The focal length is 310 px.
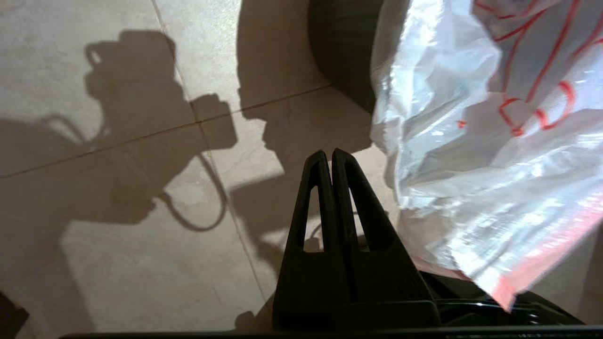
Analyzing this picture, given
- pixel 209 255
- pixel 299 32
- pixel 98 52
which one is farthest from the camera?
pixel 209 255

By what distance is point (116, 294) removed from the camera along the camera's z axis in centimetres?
43.7

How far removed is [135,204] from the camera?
0.396m

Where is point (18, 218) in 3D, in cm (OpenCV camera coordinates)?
(-33.7, 5.4, 36.1)

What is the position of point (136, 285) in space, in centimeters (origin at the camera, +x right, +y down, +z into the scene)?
(-24.0, 16.3, 44.1)

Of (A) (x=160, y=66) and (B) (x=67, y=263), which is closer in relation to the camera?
(A) (x=160, y=66)

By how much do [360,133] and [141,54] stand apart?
301mm

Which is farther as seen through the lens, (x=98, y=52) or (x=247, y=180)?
(x=247, y=180)

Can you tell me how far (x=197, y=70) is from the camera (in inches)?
14.12

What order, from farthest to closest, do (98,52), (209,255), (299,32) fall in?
1. (209,255)
2. (299,32)
3. (98,52)

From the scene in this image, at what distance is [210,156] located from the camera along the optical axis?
402 mm

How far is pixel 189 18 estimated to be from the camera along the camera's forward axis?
1.105 ft

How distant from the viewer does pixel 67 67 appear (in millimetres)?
320

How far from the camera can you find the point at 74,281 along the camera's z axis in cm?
41.2

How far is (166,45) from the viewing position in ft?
1.115

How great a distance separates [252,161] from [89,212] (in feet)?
0.707

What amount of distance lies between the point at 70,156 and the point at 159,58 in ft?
0.509

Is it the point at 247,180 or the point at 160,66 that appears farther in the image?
the point at 247,180

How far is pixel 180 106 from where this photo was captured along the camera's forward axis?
368 mm

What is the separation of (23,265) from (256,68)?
0.386 metres

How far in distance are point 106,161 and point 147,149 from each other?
0.049m

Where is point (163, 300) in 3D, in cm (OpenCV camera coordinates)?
(-21.1, 19.5, 46.4)

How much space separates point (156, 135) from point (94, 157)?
2.97 inches
